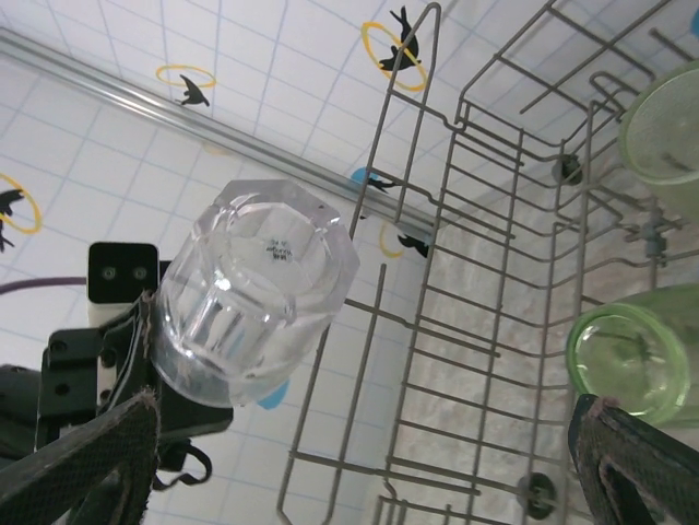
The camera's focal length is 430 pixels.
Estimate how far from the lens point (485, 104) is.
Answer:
52.1 cm
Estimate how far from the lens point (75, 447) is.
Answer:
6.9 cm
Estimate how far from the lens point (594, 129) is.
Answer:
47.2 cm
